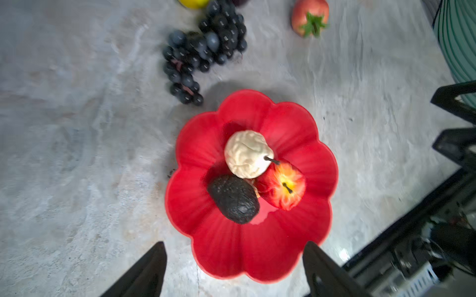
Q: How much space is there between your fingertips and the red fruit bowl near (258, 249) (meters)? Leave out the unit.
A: 0.189
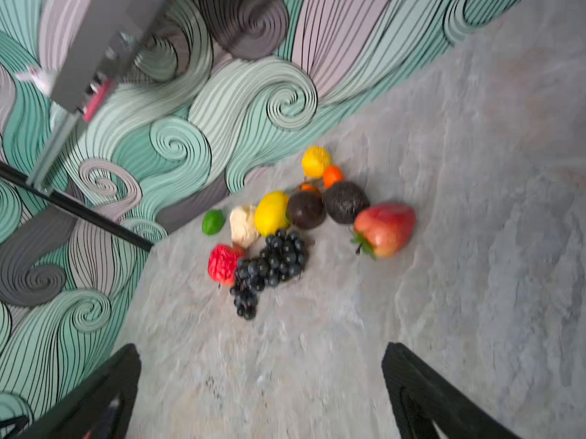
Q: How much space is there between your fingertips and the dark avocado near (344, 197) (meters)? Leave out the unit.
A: 0.280
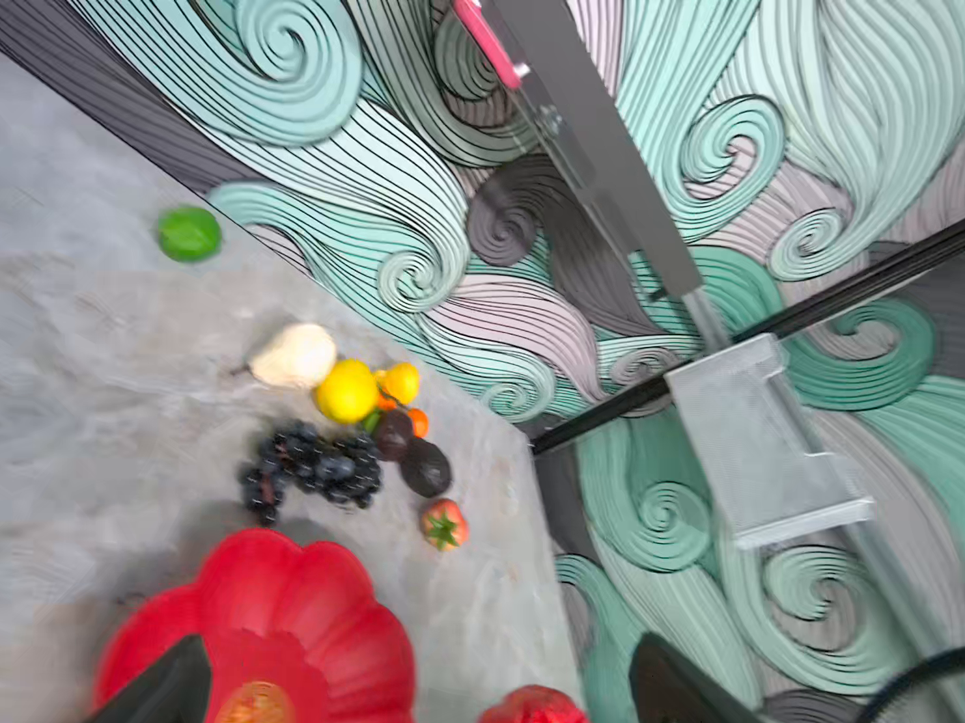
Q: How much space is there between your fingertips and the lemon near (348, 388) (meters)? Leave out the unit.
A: 0.423
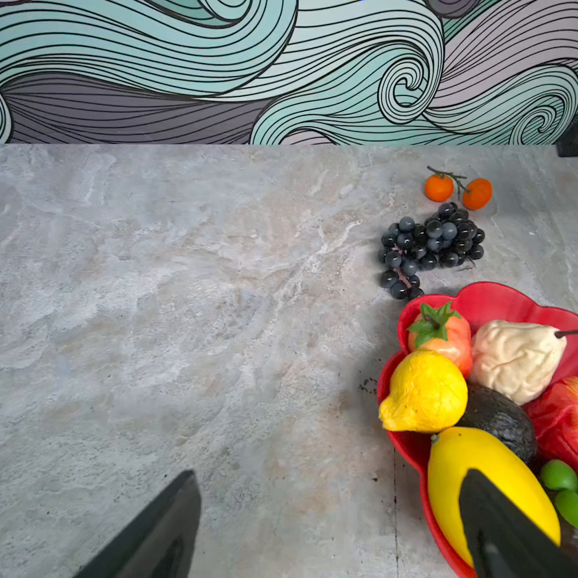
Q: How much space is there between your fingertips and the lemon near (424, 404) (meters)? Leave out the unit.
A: 0.136
